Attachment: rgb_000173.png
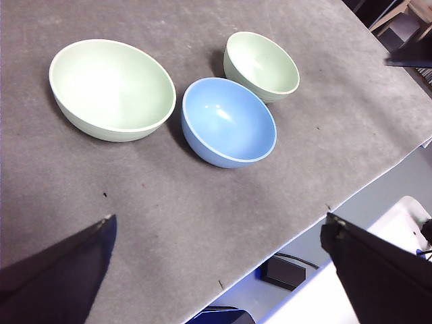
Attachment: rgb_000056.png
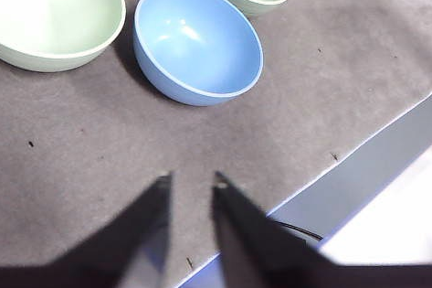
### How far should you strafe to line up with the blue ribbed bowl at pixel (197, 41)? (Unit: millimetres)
6 mm to the right

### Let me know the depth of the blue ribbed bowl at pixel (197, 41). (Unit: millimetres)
463 mm

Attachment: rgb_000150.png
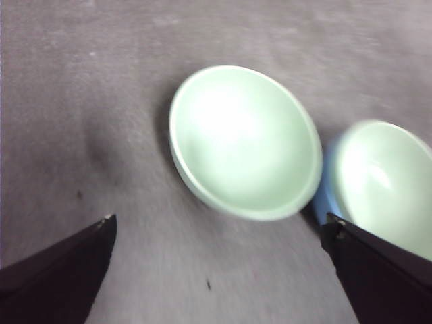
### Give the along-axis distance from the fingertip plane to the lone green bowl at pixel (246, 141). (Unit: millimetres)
182 mm

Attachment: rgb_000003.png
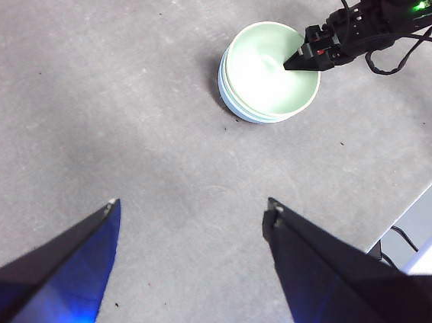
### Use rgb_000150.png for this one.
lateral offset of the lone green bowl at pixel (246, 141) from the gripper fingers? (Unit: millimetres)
26 mm to the right

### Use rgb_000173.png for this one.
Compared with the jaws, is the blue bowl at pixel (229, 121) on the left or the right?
Right

